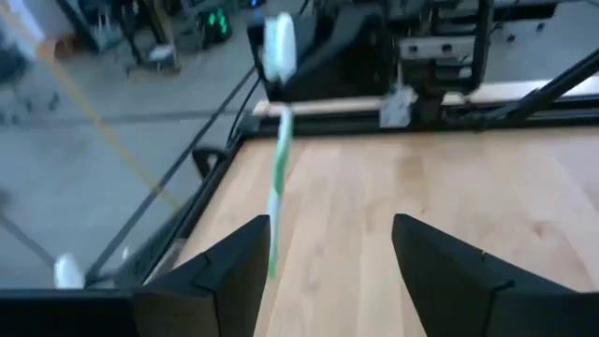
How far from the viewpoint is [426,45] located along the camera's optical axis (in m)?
0.196

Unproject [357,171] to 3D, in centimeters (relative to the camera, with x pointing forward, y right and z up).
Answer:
(49.7, 9.0, -0.1)

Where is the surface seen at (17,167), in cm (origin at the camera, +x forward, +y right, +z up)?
(258.8, -245.8, 3.7)

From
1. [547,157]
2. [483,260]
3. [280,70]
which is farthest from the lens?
[547,157]

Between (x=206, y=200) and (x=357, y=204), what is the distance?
0.802 feet

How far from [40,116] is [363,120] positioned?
168.47 inches

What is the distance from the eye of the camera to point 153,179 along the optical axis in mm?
2088

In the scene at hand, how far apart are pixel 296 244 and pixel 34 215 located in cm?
241.9

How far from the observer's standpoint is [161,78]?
3739 millimetres

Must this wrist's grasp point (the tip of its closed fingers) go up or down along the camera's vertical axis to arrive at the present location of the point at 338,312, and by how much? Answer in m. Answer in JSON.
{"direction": "down", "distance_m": 0.132}

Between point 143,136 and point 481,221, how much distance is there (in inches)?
109.87

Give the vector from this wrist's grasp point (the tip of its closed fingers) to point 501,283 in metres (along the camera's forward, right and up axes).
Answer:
(-0.050, 0.030, -0.003)

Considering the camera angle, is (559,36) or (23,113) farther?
(23,113)

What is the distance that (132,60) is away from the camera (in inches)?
174.79

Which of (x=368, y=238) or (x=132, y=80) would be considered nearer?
(x=368, y=238)

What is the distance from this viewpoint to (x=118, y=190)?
2.075 meters

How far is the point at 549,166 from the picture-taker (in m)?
0.431

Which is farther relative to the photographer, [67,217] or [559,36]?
[559,36]

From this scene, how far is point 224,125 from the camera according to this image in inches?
98.42

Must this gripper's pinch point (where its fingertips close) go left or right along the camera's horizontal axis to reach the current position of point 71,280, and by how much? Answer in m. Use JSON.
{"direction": "left", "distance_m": 0.187}

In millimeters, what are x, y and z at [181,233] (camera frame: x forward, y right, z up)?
(438, -175, -90)

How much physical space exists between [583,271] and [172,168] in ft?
7.233

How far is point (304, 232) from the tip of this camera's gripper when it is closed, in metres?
0.315

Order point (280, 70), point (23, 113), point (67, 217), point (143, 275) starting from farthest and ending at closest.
1. point (23, 113)
2. point (67, 217)
3. point (143, 275)
4. point (280, 70)

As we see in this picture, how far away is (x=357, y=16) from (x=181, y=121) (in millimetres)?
2807

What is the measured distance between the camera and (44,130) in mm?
3095

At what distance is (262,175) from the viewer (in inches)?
21.06
